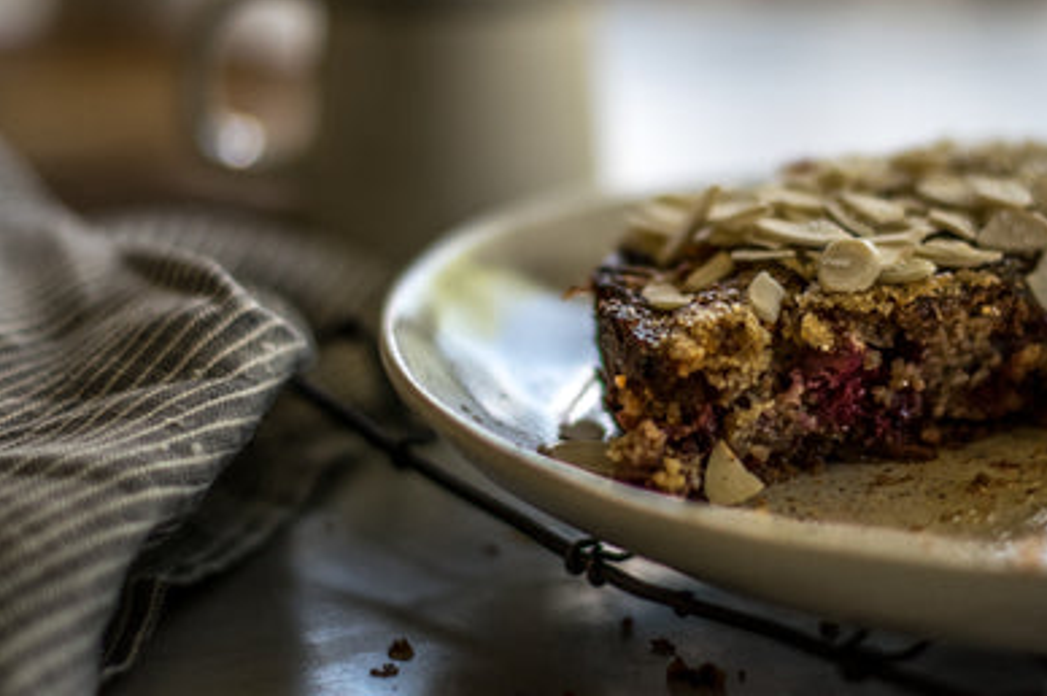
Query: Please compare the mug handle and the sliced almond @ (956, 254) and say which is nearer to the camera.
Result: the sliced almond
